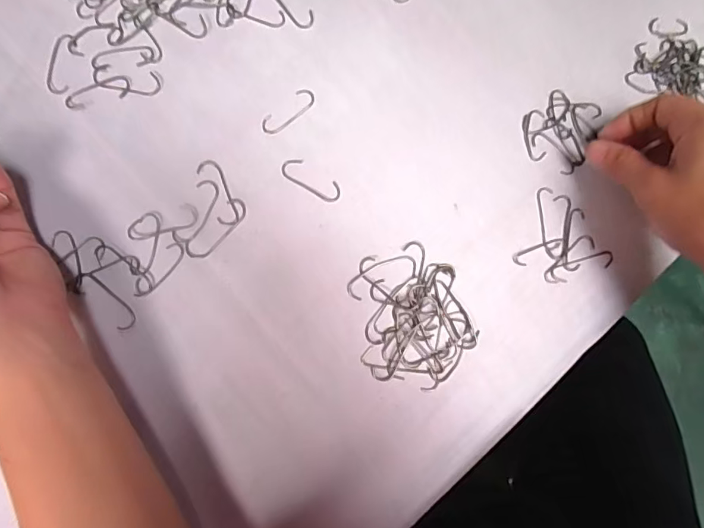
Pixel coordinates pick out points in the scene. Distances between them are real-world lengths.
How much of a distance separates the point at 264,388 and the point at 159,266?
10.6cm

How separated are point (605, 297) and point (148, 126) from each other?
33.0 centimetres

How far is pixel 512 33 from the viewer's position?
1.072 ft

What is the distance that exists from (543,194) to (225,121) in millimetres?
225

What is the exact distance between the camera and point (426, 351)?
1.000ft

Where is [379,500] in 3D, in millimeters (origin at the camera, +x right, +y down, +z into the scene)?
(18, 150, 292)

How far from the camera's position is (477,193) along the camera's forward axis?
12.47 inches

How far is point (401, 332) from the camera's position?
0.305m

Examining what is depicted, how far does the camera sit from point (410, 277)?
30.9 centimetres

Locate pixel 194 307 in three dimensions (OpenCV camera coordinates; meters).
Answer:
(-0.103, 0.028, 0.302)

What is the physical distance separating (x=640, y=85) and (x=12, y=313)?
418mm

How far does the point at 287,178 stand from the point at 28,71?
189 millimetres

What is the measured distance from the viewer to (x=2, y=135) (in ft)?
1.001

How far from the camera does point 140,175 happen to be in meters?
0.308

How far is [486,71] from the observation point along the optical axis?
323mm

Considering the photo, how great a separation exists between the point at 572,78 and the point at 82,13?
34.2 cm

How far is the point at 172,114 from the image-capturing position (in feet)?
1.027

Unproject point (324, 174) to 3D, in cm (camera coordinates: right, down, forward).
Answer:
(-1.9, -6.1, 31.4)
